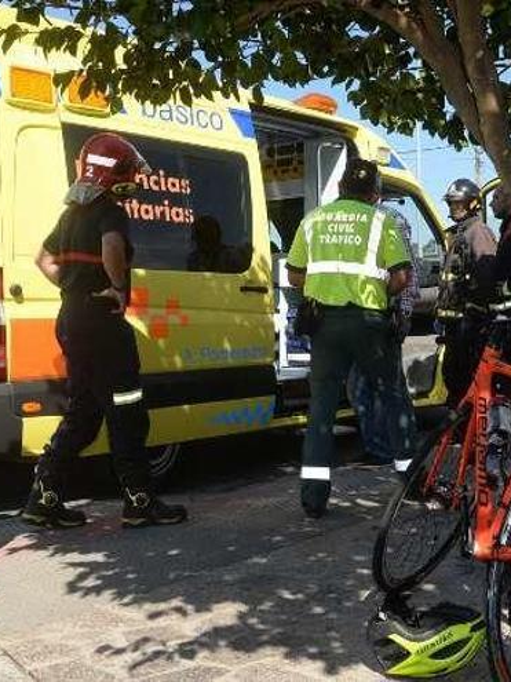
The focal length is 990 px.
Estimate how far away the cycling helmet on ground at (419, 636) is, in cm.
304.7
